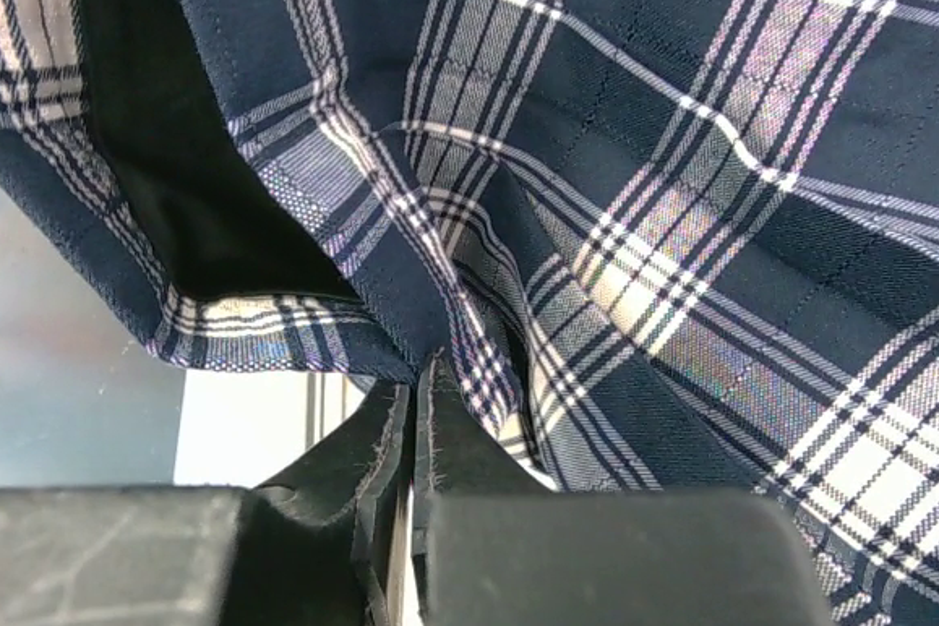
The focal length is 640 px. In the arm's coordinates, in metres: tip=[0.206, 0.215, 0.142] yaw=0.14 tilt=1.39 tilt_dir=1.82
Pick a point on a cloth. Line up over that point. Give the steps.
Cloth: at (618, 148)
Going straight down, the gripper lands at: (535, 438)
Error right in the picture ≈ 0.046 m
Error up in the picture ≈ 0.074 m
Picture right, in the arm's axes = (cos(yaw), sin(yaw)) = (cos(0.14), sin(0.14)) = (0.990, 0.140)
Picture up, in the arm's axes = (-sin(yaw), cos(yaw)) = (-0.140, 0.990)
Move = error right × picture right + error up × picture up = 0.046 × (0.990, 0.140) + 0.074 × (-0.140, 0.990) = (0.035, 0.080) m
Target = tip + move = (0.206, 0.215) + (0.035, 0.080) = (0.241, 0.295) m
Distance to move = √(0.035² + 0.080²) = 0.087 m
Lined up to begin with (within 0.02 m)? 0.087 ≥ 0.02, so no
